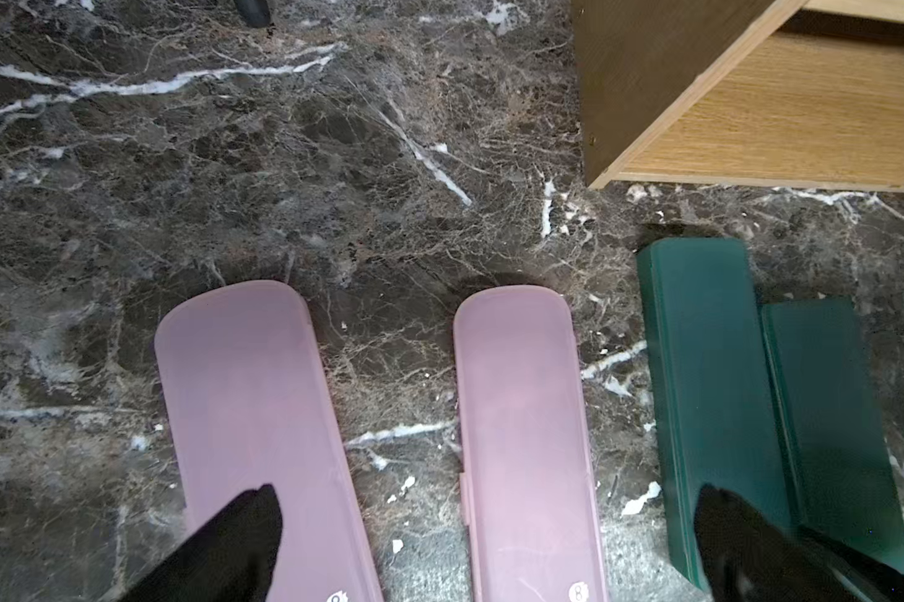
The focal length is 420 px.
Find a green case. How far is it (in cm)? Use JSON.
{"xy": [713, 401], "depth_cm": 25.5}
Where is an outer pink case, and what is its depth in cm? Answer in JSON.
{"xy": [255, 432], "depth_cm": 21.5}
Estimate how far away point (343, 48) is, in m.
0.285
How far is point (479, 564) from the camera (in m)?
0.225
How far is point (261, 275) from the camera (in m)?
0.248
